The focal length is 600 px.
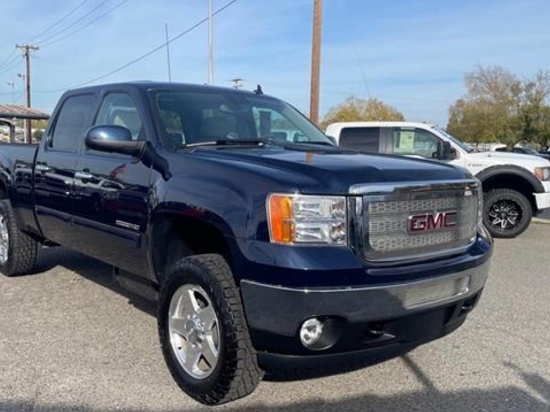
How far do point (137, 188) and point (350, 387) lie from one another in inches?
74.7

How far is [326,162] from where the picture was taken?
3.46 metres

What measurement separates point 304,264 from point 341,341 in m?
0.48

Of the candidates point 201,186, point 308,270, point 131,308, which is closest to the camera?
point 308,270

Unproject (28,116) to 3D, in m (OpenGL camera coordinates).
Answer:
(-15.14, 5.53, -36.67)

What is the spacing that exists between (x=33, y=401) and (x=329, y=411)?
5.71ft

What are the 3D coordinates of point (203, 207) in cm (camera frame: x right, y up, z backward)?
(-41, -1, -341)

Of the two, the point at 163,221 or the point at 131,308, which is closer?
the point at 163,221

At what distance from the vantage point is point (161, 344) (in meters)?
3.80

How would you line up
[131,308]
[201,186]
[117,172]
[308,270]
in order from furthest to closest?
[131,308] > [117,172] > [201,186] > [308,270]

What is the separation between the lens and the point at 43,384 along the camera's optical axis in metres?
3.72

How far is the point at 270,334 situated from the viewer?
306cm

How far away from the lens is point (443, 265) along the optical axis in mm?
3420

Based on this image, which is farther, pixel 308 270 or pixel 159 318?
pixel 159 318

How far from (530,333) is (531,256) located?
142 inches

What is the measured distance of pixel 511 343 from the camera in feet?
15.1

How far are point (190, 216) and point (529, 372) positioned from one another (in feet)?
8.21

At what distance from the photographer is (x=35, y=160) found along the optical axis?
18.2 ft

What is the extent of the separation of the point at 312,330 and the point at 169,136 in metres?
1.78

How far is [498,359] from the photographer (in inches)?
169

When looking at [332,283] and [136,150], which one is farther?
[136,150]

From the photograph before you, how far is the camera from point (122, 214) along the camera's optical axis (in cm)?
419

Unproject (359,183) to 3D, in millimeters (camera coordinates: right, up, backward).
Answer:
(439, 116, -3148)
